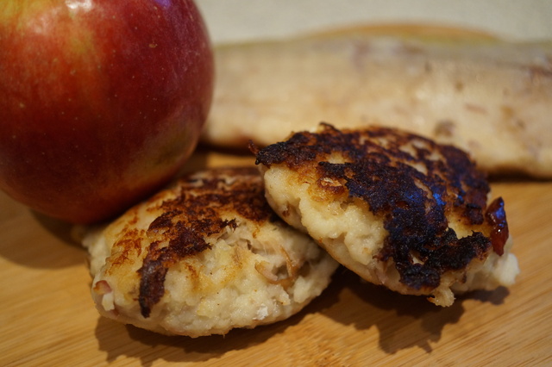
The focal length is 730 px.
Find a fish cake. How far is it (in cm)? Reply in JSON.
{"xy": [392, 209], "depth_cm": 20.2}
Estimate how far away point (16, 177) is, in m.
0.21
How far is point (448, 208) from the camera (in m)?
0.21
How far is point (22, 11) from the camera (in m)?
0.20
